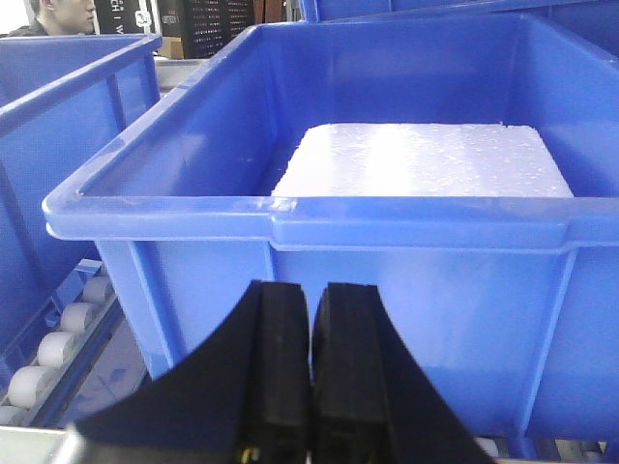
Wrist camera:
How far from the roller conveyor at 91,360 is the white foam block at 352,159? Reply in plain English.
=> The 3D distance between the white foam block at 352,159 and the roller conveyor at 91,360 comes to 28.7cm.
